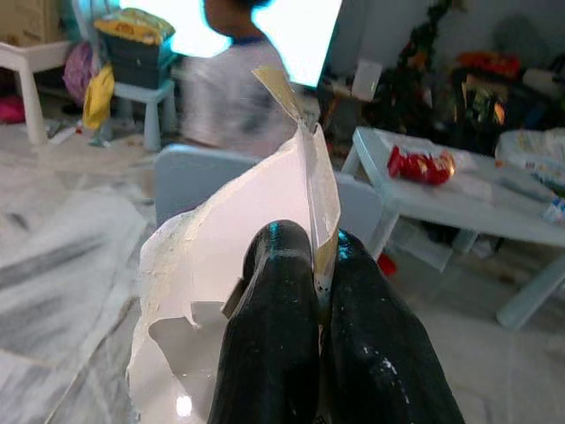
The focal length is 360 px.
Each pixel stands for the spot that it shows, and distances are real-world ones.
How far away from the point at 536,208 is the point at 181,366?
4.193 ft

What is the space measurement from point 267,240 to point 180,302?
0.167ft

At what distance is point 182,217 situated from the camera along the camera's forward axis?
0.149 meters

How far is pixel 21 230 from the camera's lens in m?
1.125

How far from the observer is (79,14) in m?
1.388

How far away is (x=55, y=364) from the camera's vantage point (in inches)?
33.56

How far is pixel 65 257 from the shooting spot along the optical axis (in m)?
1.081

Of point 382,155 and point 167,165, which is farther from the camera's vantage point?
point 382,155

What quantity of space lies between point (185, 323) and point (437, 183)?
3.374ft

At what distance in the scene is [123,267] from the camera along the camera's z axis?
110.1 centimetres

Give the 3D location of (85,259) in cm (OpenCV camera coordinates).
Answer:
(-60.8, 14.6, 109.1)

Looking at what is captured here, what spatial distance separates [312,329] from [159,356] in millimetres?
66

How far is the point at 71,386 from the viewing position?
0.827 m

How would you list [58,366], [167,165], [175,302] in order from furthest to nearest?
[58,366], [167,165], [175,302]

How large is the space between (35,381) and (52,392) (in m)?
0.050

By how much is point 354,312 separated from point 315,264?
0.016 m

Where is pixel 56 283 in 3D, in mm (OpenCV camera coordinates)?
(-642, 204, 1005)

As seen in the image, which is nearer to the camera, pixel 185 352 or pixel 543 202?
pixel 185 352

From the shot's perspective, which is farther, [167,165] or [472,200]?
[472,200]

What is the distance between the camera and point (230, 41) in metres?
0.940

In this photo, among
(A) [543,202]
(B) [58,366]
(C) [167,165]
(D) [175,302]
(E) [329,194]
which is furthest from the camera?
(A) [543,202]

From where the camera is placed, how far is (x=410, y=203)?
92.5cm

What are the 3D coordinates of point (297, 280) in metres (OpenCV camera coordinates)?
(0.002, 0.013, 0.066)
